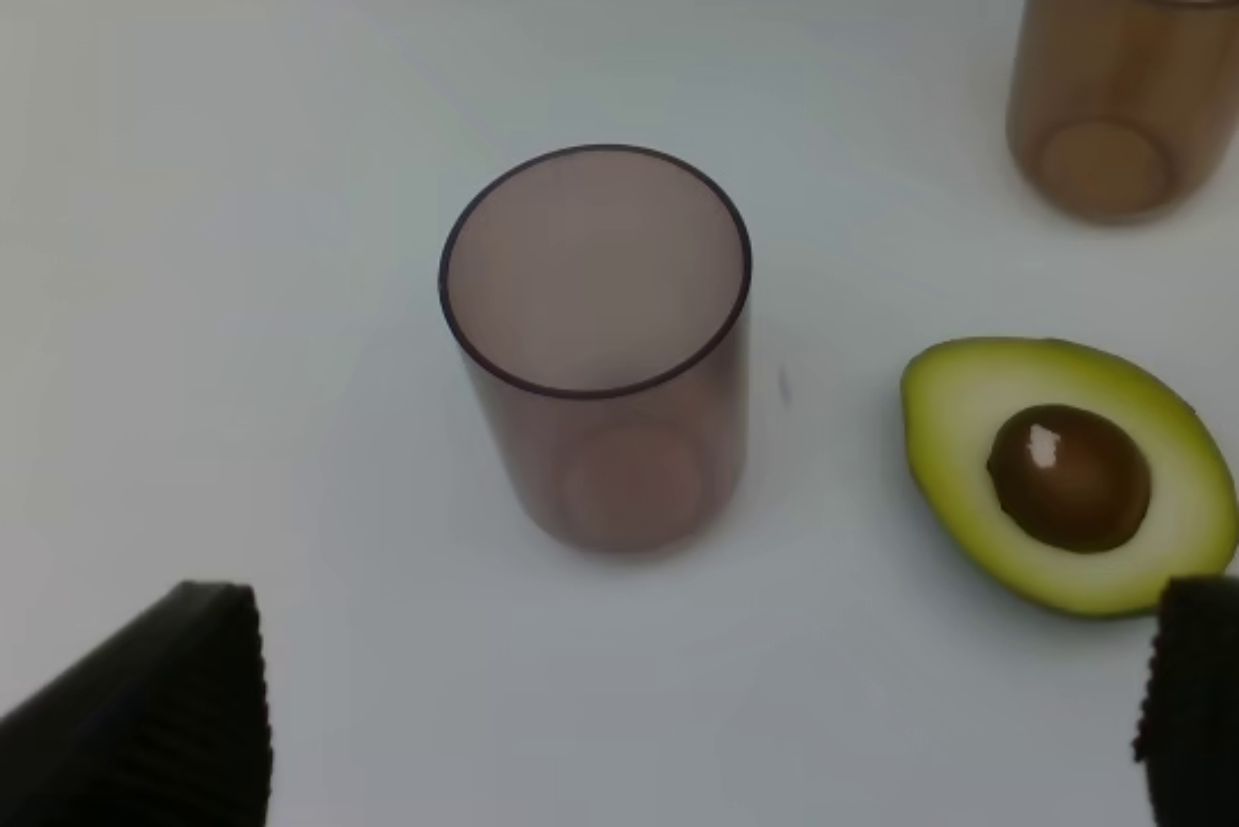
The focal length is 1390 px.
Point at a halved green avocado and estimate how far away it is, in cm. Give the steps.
Pixel: (1068, 470)
Edges: (914, 477), (1230, 477)
Apparent span = 1230 - 914 = 316 px
Actual span ≈ 7.6 cm
Depth = focal length × actual span / apparent span = 1390 × 7.6 / 316 = 33.4 cm
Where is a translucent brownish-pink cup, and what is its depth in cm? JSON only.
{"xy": [598, 349], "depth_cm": 39.7}
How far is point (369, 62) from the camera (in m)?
0.497
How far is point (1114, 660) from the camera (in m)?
0.359
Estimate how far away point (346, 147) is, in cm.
47.5
